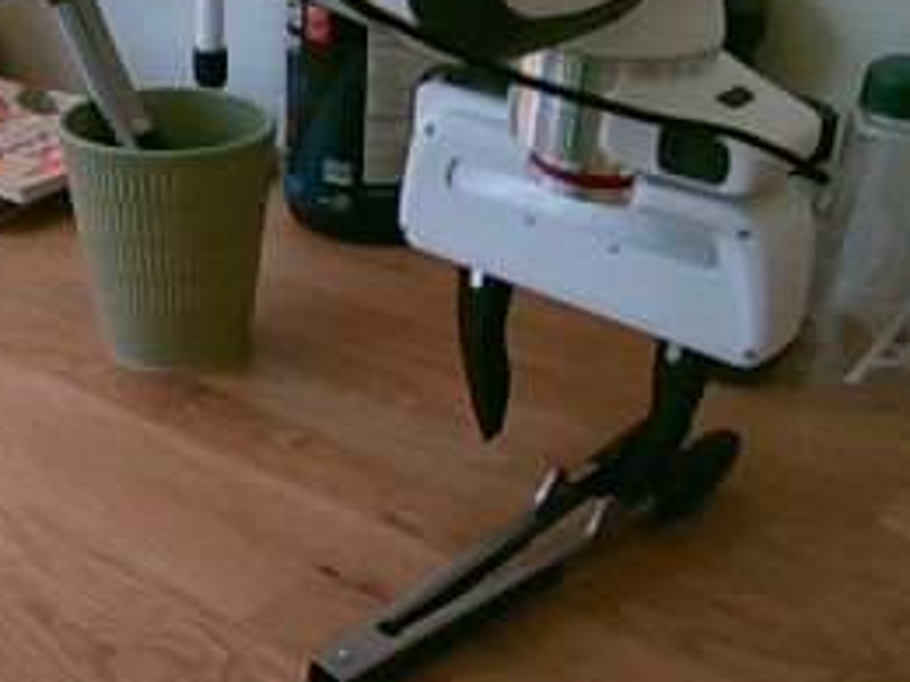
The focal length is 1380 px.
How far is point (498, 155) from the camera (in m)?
0.632
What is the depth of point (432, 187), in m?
0.666
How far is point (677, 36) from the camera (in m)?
0.548
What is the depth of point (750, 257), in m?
0.557
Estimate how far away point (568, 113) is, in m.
0.568
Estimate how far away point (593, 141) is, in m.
0.568
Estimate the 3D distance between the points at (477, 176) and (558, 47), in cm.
9.5
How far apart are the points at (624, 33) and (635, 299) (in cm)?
11.9
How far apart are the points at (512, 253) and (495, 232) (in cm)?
1.3
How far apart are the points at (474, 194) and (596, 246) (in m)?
0.068
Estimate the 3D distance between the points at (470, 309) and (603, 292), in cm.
8.5
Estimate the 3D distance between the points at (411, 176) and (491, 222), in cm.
5.0
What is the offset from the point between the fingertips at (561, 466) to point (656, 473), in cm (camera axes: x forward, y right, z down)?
-3.6, 3.8, 0.3
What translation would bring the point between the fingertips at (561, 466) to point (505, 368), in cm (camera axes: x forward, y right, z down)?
0.3, -2.8, -5.0
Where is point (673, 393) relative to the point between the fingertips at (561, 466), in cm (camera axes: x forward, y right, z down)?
-7.6, 3.5, -3.4
